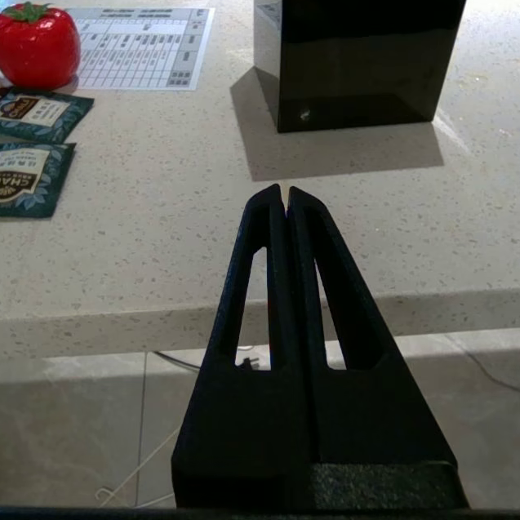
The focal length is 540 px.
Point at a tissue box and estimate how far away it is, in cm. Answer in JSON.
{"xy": [361, 23], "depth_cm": 37.5}
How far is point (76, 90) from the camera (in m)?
0.496
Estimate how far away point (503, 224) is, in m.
0.349
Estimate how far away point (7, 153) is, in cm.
40.1
